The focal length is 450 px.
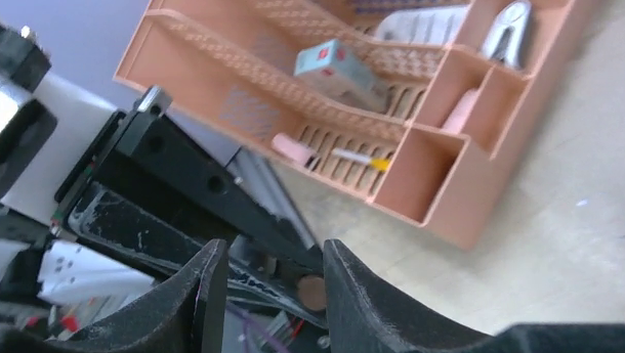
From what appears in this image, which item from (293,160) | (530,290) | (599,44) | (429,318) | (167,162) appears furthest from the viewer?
(293,160)

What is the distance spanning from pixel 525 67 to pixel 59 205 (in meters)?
0.41

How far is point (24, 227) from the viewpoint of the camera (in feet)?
0.93

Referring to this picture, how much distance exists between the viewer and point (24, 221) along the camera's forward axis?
273mm

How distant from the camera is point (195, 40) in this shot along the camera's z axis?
0.50 metres

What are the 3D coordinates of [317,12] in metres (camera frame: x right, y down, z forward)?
(0.004, -0.178, 0.495)

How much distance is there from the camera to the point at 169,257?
0.19 m

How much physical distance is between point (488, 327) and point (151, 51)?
0.45m

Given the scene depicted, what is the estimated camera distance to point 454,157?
16.84 inches

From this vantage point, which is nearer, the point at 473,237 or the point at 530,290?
the point at 530,290

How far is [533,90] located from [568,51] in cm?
5.8

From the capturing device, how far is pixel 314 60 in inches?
20.03

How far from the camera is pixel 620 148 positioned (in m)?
0.38

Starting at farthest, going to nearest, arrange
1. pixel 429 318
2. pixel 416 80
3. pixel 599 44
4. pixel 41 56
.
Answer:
pixel 416 80 > pixel 599 44 > pixel 41 56 > pixel 429 318

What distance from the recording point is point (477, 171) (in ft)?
1.30

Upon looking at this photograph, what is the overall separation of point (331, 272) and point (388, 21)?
20.00 inches

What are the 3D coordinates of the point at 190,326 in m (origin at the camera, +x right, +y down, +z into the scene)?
(-0.024, 0.029, 0.084)

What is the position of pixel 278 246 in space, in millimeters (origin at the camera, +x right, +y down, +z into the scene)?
(-16, 32, 204)

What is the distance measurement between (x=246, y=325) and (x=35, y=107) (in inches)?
19.36

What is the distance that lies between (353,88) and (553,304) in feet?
0.99

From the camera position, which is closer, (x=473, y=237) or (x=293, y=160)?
(x=473, y=237)

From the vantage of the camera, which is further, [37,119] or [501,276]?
[501,276]

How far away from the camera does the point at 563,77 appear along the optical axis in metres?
0.44
